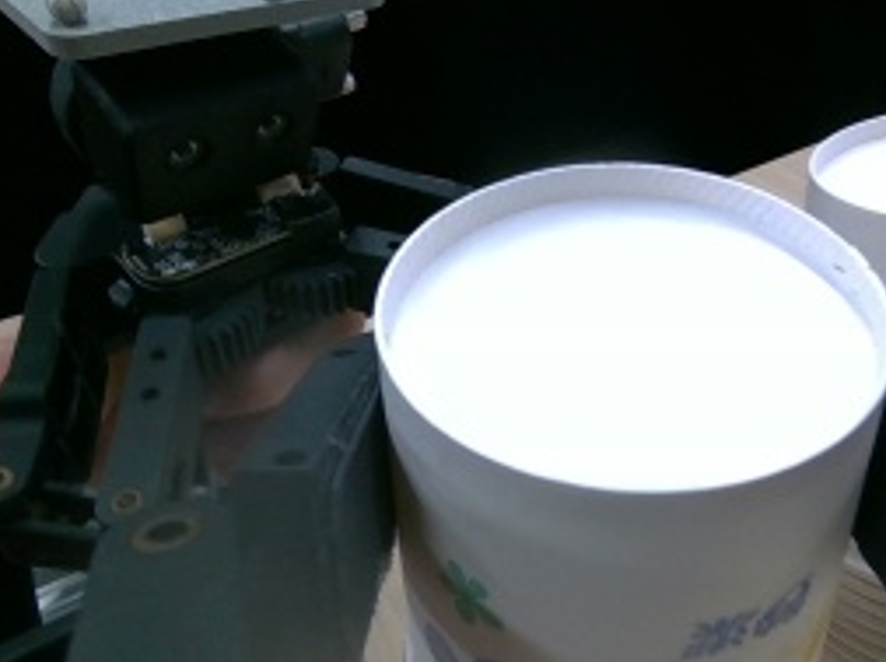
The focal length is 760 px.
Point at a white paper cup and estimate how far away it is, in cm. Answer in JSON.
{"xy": [635, 327], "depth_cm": 7.9}
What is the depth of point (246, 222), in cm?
16.5
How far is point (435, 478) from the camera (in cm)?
7.2
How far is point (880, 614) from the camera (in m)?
0.164
